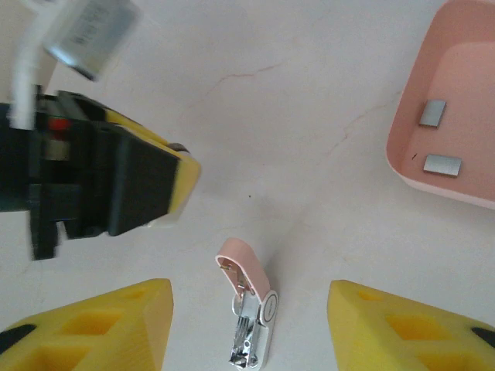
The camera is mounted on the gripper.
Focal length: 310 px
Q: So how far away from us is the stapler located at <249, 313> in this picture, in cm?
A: 22.7
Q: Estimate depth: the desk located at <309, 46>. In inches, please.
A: 11.5
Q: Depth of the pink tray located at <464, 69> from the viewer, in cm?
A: 21.8
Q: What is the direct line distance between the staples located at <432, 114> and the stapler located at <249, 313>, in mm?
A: 198
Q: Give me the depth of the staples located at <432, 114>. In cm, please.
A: 21.6
